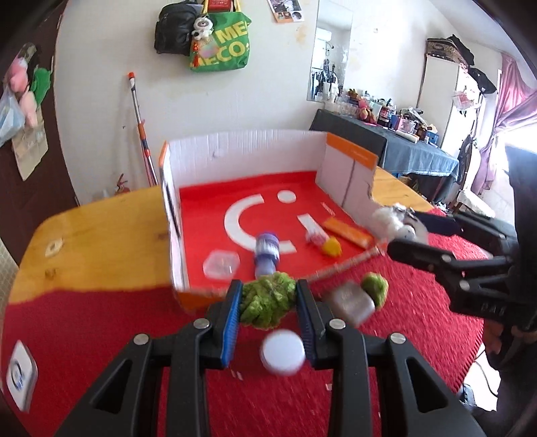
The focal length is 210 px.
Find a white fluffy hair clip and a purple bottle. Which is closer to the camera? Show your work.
White fluffy hair clip: pixel (389, 222), depth ≈ 14.3 cm
Purple bottle: pixel (267, 254), depth ≈ 21.0 cm
Comparison: 14.3 < 21.0
Answer: white fluffy hair clip
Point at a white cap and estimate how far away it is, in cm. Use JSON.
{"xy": [284, 351], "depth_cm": 15.4}
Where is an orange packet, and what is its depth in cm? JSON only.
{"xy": [349, 232], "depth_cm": 27.1}
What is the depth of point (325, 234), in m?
0.281
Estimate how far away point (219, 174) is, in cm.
31.8
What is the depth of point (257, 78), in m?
0.998
